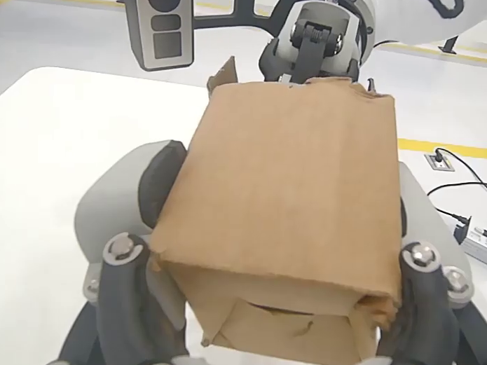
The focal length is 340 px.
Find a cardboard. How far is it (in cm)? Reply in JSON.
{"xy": [277, 232], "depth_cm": 8.9}
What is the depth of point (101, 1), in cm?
263.0
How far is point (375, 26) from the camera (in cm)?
27.1
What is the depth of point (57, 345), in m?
0.235
